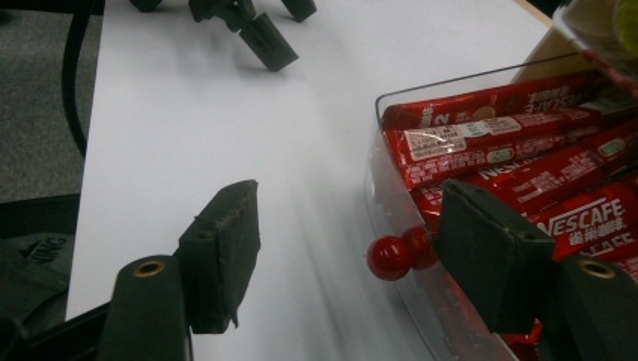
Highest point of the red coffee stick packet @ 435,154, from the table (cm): 7.4
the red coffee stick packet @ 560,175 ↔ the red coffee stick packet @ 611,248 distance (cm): 3.5
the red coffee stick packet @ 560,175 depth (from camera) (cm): 14.0
